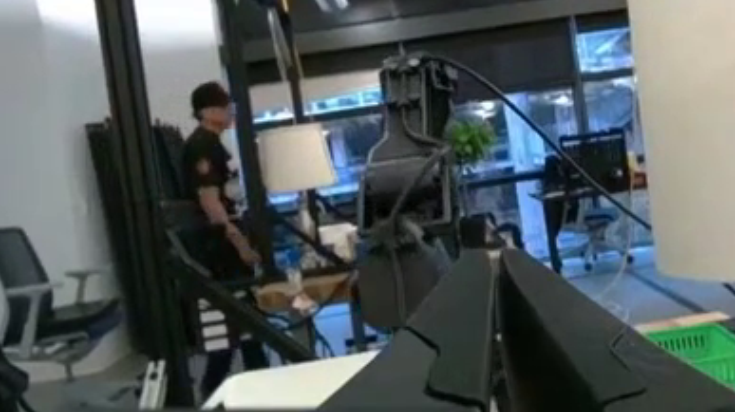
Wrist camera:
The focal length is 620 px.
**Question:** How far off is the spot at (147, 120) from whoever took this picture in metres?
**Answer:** 0.8 m

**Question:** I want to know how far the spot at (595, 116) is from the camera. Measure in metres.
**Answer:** 4.7 m

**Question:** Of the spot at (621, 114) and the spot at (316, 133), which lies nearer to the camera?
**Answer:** The spot at (316, 133)

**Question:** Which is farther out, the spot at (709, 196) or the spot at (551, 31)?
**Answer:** The spot at (551, 31)

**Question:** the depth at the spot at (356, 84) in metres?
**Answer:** 4.8 m

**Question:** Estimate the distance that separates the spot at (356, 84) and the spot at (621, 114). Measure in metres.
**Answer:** 2.1 m

